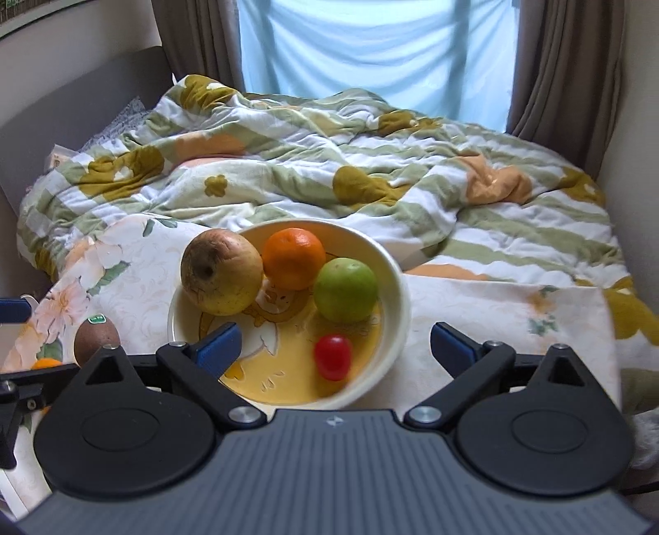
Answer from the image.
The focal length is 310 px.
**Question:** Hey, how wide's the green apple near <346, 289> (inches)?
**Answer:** 2.0

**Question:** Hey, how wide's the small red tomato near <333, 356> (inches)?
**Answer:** 1.0

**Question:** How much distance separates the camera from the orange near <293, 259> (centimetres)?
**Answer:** 25.3

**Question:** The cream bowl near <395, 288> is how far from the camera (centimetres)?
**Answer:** 24.2

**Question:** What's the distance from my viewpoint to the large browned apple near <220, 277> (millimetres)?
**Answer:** 218

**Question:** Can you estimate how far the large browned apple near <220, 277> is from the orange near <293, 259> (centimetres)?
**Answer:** 6.4

